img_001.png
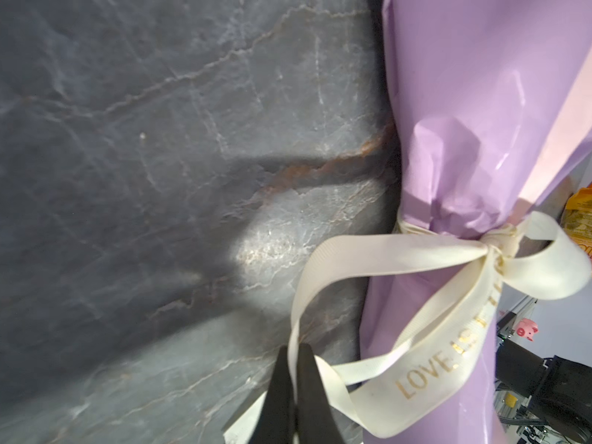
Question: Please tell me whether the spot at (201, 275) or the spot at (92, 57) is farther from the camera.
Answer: the spot at (201, 275)

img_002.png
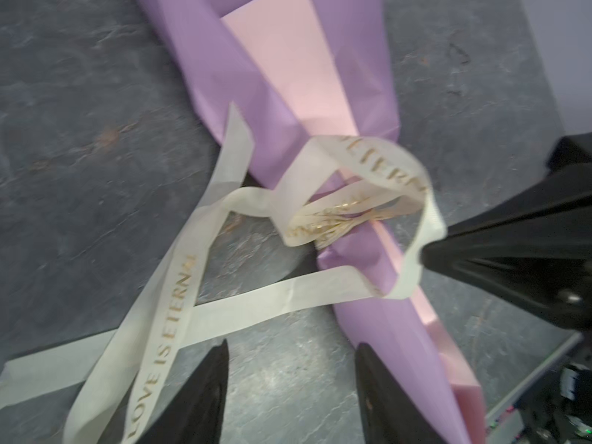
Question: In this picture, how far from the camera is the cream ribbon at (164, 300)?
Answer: 18.6 cm

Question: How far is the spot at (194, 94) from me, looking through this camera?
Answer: 17.4 cm

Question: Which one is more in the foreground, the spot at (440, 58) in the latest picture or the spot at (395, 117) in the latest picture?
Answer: the spot at (395, 117) in the latest picture

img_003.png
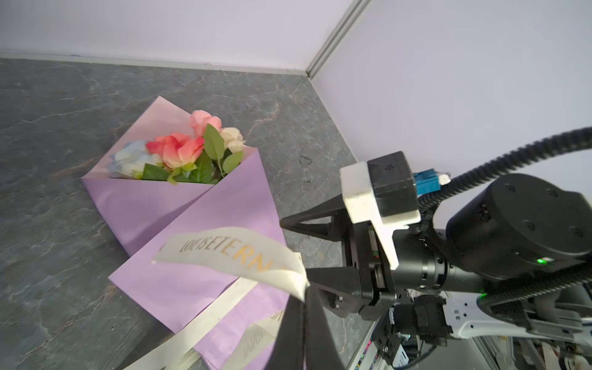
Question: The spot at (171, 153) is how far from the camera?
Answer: 31.8 cm

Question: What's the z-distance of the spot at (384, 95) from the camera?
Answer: 68.7 cm

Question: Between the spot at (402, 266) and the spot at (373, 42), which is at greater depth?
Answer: the spot at (373, 42)

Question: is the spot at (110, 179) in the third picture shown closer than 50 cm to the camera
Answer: yes

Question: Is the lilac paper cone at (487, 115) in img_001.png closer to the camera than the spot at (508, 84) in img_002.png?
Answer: yes

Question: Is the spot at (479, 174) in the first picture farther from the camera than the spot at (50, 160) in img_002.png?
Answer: no

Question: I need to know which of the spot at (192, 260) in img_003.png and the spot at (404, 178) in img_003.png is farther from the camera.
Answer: the spot at (404, 178) in img_003.png

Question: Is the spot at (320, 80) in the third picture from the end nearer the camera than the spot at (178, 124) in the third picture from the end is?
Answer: no

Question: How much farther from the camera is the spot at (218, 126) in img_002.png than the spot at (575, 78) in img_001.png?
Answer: 11.3 cm

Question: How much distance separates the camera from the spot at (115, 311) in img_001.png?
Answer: 8.2 cm

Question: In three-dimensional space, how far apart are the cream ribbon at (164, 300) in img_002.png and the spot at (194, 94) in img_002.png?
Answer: 14.3 cm

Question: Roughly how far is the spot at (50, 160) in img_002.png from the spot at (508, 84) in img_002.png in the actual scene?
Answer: 59.1 cm

